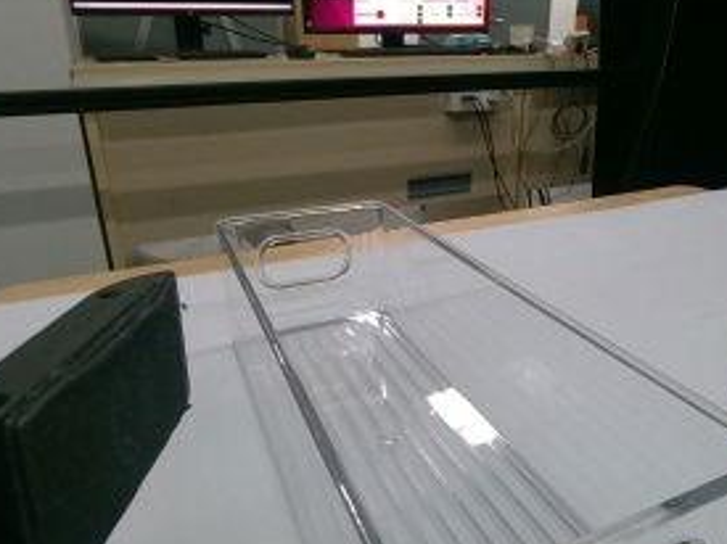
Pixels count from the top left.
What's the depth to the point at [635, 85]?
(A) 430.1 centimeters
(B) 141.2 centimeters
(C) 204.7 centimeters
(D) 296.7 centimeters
(B)

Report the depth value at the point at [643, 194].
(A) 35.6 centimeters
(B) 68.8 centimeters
(B)

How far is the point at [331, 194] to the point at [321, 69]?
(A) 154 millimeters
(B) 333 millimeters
(B)

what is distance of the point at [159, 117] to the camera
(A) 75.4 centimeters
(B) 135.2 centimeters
(B)

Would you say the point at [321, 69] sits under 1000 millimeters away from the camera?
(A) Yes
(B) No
(B)

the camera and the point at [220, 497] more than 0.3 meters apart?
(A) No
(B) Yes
(A)

